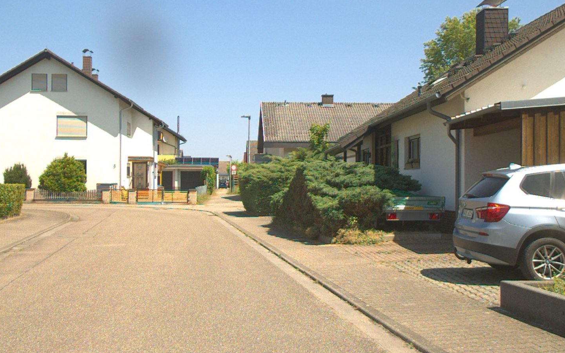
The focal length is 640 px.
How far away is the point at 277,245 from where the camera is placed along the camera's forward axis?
1506 centimetres

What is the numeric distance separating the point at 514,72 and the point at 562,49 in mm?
1293

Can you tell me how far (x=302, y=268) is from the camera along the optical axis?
37.7 feet

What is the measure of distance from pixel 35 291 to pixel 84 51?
127 ft

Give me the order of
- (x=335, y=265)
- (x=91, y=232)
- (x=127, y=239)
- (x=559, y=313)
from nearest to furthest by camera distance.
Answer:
1. (x=559, y=313)
2. (x=335, y=265)
3. (x=127, y=239)
4. (x=91, y=232)

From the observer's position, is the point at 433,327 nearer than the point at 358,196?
Yes

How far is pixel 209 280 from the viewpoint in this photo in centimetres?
986

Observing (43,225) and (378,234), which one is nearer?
(378,234)

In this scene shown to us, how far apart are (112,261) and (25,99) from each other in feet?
109

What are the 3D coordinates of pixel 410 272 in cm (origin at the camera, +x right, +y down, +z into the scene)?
(210, 150, 1050)

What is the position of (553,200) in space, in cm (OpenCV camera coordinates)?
(385, 32, 922)

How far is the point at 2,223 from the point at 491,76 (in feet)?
51.0

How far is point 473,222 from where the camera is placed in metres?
9.80

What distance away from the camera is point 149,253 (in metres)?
13.3

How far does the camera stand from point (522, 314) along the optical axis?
733cm

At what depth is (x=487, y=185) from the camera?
9666mm

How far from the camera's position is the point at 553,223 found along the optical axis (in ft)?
30.1

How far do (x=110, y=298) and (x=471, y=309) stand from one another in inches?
177

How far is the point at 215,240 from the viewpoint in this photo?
53.0 ft

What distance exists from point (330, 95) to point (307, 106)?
6.28 feet

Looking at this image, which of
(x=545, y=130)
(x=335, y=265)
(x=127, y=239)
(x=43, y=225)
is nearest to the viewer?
(x=335, y=265)

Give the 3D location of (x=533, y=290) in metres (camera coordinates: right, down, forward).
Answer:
(2.77, 1.20, 7.15)

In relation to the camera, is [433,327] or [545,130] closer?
[433,327]
